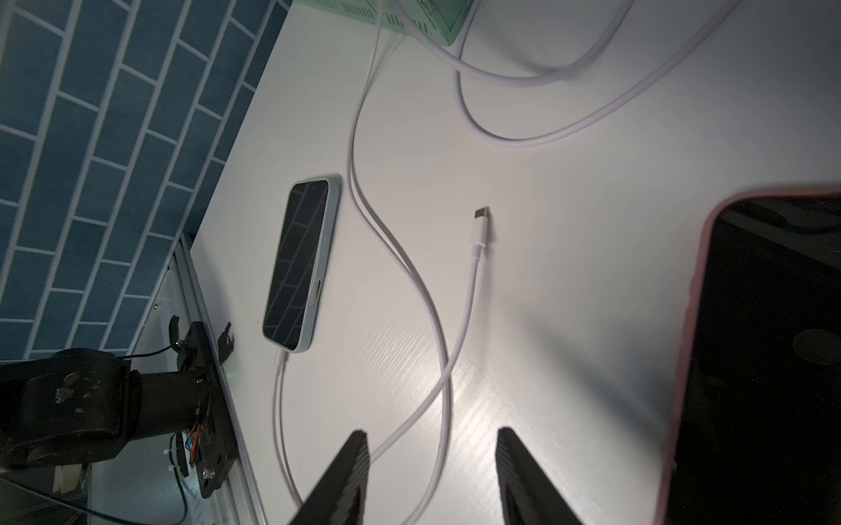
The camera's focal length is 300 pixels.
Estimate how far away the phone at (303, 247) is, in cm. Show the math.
Actual span ≈ 14.9 cm
Endpoints: (283, 347), (318, 178)
Span in the image = sqrt((318 - 283)^2 + (347 - 178)^2) = 173 px
Distance from the camera = focal length * actual span / span in the image = 300 * 14.9 / 173 = 25.8 cm
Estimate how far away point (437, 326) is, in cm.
18.5
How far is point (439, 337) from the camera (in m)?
0.18
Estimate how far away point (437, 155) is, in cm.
21.1
